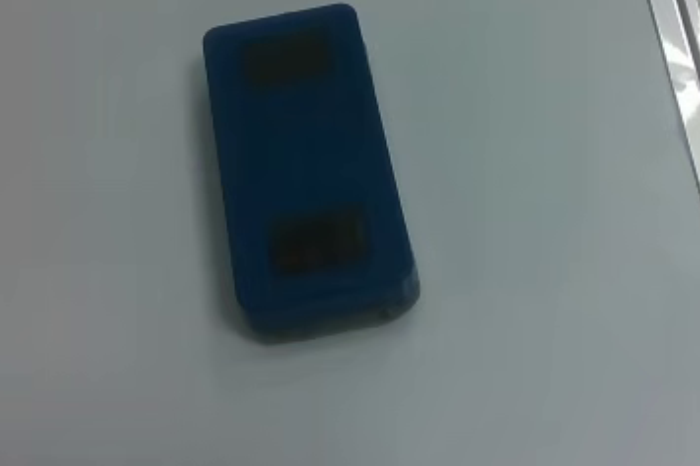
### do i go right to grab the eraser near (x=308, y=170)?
No

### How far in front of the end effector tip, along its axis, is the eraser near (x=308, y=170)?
0.250 m

